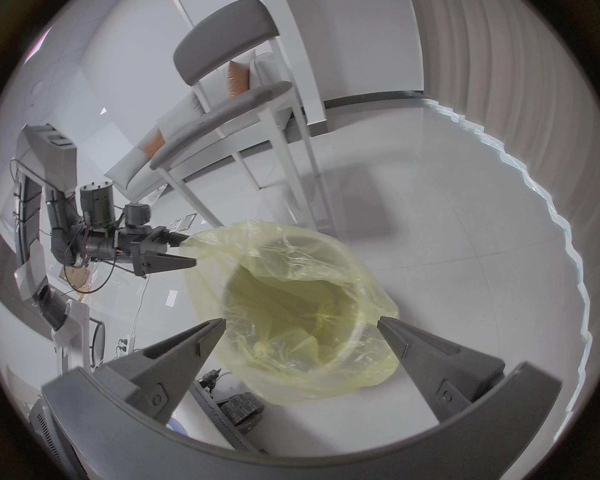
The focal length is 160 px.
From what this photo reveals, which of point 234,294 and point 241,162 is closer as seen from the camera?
point 234,294

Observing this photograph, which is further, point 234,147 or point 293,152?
point 293,152

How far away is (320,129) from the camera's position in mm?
1003

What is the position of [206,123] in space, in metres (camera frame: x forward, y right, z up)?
(0.237, -0.175, 0.218)

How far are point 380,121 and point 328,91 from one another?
749 mm

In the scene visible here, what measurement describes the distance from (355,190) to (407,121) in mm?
880

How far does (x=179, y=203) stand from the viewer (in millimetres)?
1191

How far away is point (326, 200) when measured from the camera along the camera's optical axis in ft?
2.10

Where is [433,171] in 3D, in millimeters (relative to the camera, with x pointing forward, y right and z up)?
(547, 581, 296)

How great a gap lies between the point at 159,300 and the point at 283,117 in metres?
1.34

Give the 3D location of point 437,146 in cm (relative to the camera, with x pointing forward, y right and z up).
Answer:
(63.1, 74.3, 50.7)

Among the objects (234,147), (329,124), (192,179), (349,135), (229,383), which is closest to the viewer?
(234,147)

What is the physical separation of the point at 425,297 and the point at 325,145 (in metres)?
0.96

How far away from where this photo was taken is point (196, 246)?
0.24m

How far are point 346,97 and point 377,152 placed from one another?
1.14 m

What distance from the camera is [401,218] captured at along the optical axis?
483mm

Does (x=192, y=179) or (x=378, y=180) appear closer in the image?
(x=378, y=180)

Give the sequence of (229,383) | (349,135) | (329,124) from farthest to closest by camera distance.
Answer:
(329,124) > (349,135) > (229,383)

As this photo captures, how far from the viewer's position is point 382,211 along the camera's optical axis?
52.3 centimetres

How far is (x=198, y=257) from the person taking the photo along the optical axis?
23.6 centimetres

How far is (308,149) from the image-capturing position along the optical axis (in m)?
0.65

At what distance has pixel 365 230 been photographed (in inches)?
19.86

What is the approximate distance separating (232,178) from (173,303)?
34.57 inches
